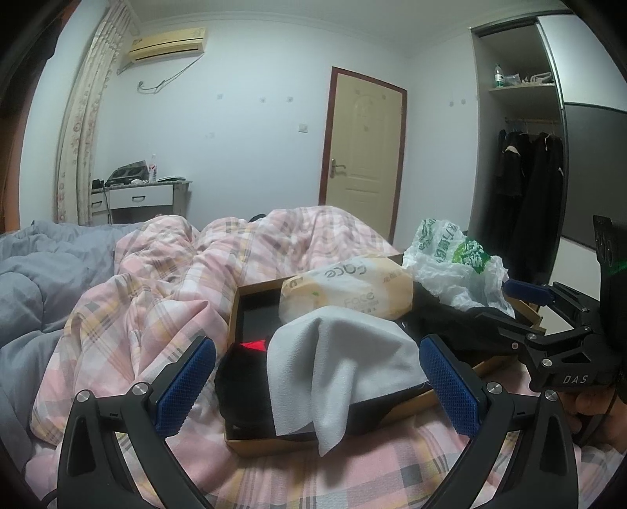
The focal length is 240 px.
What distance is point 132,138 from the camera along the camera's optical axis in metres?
1.499

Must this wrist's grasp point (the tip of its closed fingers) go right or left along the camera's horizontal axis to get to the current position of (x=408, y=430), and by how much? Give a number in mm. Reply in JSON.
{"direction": "right", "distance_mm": 69}

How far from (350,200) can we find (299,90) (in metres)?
1.240

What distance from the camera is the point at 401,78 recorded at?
2.023m

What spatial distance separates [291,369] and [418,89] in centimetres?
293.8

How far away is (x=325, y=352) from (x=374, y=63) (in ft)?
9.675

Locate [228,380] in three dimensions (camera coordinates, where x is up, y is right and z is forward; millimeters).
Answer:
(-83, -63, 151)

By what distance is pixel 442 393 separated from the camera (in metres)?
0.076

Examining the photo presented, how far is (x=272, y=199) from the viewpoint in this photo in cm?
216.9

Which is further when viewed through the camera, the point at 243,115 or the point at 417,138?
the point at 417,138

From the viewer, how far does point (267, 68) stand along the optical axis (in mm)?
1673

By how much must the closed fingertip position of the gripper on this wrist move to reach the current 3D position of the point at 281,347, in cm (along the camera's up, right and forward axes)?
(-1.2, -2.0, 0.3)

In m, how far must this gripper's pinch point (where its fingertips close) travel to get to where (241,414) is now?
0.079

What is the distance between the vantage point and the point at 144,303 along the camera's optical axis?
21.8 cm

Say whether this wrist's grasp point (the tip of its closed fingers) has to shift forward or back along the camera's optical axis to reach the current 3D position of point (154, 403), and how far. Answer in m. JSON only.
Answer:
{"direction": "back", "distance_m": 0.077}

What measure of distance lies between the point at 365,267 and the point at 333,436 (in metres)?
0.186

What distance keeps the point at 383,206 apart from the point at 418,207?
0.409m

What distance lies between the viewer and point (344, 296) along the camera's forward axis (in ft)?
0.900

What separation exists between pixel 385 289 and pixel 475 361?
13.4 cm

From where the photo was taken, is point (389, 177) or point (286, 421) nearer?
point (286, 421)

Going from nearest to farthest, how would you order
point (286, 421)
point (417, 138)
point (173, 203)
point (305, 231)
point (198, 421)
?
point (286, 421), point (198, 421), point (305, 231), point (173, 203), point (417, 138)

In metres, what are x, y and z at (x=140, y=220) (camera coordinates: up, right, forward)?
(0.359, -1.389, 1.515)

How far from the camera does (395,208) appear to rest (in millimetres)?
2557

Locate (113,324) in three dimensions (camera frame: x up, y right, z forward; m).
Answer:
(-0.058, -0.197, 0.169)

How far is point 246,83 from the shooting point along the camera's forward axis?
1.681m

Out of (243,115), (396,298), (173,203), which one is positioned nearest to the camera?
(396,298)

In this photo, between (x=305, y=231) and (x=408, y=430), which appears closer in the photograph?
(x=408, y=430)
